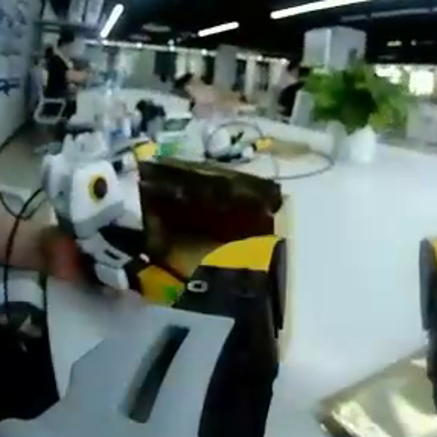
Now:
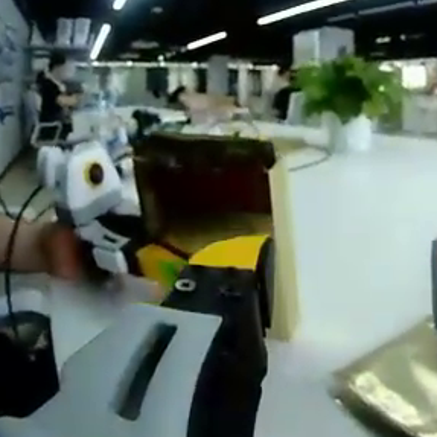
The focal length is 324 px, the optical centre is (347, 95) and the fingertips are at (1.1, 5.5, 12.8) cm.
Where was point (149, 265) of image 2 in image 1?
[150, 286]
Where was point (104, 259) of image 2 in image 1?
[105, 274]
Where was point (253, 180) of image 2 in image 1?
[258, 220]
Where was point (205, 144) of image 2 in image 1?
[213, 179]
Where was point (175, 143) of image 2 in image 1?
[183, 175]
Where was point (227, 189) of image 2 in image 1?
[232, 224]
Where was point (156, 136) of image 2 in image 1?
[164, 164]
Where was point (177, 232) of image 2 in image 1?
[180, 252]
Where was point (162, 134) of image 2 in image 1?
[170, 162]
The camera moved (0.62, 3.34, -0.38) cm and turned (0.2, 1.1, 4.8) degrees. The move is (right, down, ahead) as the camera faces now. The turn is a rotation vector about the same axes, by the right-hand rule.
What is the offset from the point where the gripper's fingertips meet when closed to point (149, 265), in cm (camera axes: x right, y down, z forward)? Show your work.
Same point in image 1: (150, 286)
Lens distortion: too large to triangulate
Depth ≈ 19.4 cm
Right of the camera ≈ -15.6 cm
Down from the camera ≈ 13.5 cm
From the fingertips = (right, down, depth) − fingertips = (-15.6, 13.5, 19.4) − (1.1, 5.5, 12.8) = (-16.7, 8.0, 6.6) cm
Between the fingers? no
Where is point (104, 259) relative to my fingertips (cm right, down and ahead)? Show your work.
Same point in image 1: (105, 274)
Lens distortion: too large to triangulate
Depth ≈ 19.0 cm
Right of the camera ≈ -20.8 cm
Down from the camera ≈ 14.1 cm
From the fingertips = (right, down, depth) − fingertips = (-20.8, 14.1, 19.0) − (1.1, 5.5, 12.8) = (-21.9, 8.6, 6.2) cm
Between the fingers? no
